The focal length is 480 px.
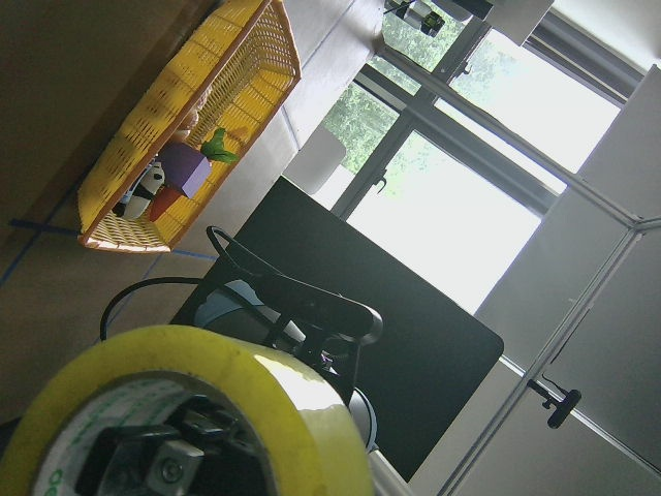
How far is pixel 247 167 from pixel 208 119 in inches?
13.46

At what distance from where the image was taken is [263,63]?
814mm

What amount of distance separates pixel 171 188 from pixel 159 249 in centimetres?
10.6

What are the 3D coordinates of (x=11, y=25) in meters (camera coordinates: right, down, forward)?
(-0.264, -0.187, 0.395)

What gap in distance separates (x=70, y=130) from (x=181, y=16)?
0.619 ft

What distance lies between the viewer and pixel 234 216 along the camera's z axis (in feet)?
4.23

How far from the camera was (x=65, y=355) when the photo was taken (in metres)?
0.92

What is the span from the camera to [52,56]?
450mm

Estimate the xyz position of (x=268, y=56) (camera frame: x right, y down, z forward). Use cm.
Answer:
(-10.4, -32.0, 79.1)

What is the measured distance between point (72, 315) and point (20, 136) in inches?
17.44

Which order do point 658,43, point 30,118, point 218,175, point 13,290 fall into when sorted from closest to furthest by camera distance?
point 30,118 < point 13,290 < point 218,175 < point 658,43

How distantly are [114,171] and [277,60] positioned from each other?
0.35 m

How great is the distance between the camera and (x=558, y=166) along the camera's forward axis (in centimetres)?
134.9

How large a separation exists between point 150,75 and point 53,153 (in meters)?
0.15

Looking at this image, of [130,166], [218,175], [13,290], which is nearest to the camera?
[130,166]

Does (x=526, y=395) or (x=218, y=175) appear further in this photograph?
(x=526, y=395)

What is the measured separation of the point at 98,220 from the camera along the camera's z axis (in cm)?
57.9

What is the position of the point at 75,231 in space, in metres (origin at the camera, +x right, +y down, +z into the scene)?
(-0.360, -0.027, 0.678)

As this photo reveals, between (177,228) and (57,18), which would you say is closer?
(57,18)

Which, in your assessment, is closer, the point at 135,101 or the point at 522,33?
the point at 135,101

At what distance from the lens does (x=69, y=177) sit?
58.8 cm

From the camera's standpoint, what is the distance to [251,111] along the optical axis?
84.2cm

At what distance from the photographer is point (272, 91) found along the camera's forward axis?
84.7 cm
